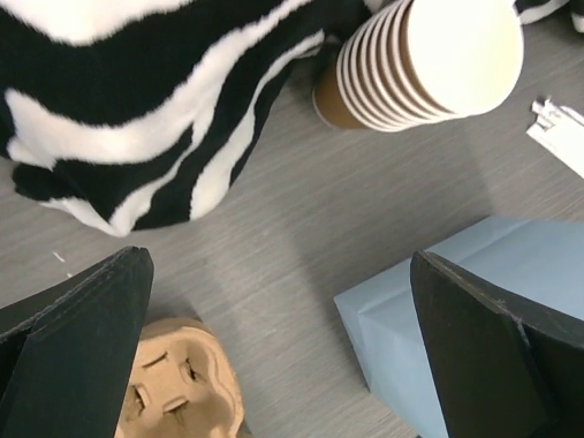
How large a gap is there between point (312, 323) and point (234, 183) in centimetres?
15.6

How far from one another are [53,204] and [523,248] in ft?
1.297

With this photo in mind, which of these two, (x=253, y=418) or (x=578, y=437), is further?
(x=253, y=418)

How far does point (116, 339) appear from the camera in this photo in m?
0.120

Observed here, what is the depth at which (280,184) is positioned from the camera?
430 mm

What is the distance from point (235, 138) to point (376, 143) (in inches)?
6.24

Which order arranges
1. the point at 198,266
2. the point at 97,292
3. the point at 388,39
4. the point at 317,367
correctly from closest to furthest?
the point at 97,292 → the point at 388,39 → the point at 198,266 → the point at 317,367

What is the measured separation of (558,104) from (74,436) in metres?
0.595

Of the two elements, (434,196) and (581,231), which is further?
(434,196)

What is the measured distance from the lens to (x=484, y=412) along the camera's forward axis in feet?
0.319

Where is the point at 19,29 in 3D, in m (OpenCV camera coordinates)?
(-0.153, -0.106, 0.247)

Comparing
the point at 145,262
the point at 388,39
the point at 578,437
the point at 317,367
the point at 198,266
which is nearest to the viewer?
the point at 578,437

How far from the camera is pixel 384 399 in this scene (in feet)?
1.437

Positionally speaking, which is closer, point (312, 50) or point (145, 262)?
point (145, 262)

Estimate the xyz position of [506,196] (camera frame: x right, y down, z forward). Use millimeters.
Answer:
(244, -26, 513)

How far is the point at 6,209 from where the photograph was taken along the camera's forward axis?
0.359 meters

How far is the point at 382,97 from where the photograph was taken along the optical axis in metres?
0.303

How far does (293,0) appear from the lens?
27.6 centimetres

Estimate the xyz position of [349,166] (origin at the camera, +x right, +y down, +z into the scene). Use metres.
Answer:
(0.057, -0.053, 0.451)

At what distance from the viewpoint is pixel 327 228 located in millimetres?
447

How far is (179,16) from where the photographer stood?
0.853 feet

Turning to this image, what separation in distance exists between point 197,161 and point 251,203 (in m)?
0.083

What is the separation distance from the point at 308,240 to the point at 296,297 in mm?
57
